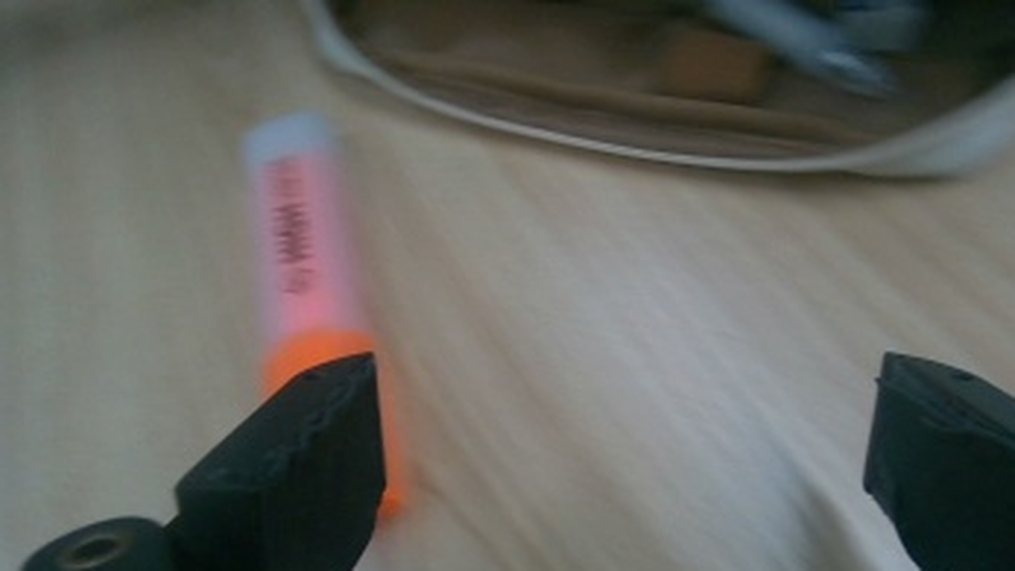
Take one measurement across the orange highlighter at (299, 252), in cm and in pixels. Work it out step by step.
Actual span ≈ 2.1 cm
Endpoints: (262, 256), (349, 248)
Span in the image = √((349 − 262)² + (256 − 248)²) = 87 px
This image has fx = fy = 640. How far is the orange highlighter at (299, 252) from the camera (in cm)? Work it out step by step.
Depth = focal length × actual span / span in the image = 640 × 2.1 / 87 = 15.4 cm
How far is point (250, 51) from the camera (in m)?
0.222
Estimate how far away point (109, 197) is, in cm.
19.5
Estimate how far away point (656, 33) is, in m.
0.181
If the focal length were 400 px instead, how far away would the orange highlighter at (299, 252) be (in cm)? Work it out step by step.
Depth = focal length × actual span / span in the image = 400 × 2.1 / 87 = 9.7 cm
